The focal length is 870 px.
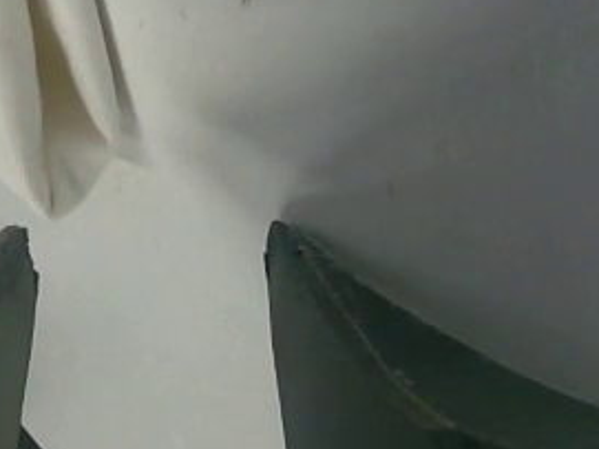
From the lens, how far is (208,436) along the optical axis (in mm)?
228

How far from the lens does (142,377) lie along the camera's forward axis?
0.250 meters

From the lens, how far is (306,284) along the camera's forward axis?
11.9 cm

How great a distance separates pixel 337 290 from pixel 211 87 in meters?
0.051

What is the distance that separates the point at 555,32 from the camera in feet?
0.303

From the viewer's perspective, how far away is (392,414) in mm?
77

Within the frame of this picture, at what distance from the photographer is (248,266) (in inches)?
6.63

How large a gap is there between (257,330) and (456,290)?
0.062m

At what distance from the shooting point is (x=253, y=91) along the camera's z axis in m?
0.139

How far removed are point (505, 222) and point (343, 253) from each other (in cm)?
3.5

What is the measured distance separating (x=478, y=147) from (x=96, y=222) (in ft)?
0.450

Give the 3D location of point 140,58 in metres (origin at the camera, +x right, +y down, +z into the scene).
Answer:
(-0.031, -0.032, 0.164)

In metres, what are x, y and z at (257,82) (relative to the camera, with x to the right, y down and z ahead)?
(-0.007, -0.023, 0.137)

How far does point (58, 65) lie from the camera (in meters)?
0.178

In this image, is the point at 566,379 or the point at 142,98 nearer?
the point at 566,379

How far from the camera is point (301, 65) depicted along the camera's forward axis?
12.7cm

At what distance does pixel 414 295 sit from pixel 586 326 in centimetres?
2.9

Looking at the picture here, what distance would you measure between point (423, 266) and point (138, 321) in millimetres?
123

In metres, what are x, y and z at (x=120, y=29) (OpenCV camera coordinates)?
(-0.035, -0.038, 0.165)
